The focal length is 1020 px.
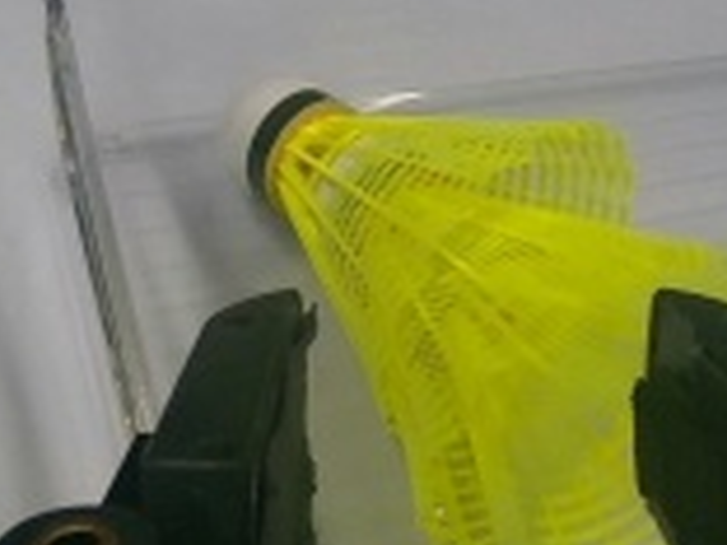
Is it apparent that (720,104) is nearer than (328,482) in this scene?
No

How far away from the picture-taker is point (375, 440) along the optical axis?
0.195 meters

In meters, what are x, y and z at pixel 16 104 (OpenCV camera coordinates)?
(-0.079, -0.038, 0.234)

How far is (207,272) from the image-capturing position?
214 millimetres

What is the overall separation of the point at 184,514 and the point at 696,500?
0.044 m

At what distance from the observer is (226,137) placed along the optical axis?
23.7 cm

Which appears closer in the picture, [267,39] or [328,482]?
[328,482]

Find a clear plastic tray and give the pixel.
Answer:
(81, 100)

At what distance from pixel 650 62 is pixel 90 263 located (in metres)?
0.168

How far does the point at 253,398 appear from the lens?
0.262ft

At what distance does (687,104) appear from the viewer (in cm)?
27.3

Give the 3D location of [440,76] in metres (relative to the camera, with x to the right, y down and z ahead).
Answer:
(0.020, -0.051, 0.264)

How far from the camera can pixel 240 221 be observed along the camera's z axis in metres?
0.224

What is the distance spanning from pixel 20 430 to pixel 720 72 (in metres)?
0.209

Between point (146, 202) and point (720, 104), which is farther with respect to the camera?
point (720, 104)

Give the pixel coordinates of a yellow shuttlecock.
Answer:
(500, 281)

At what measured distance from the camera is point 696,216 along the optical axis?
24.9 centimetres

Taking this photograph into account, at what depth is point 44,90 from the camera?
0.239 m

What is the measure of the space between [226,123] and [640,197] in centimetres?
10.2
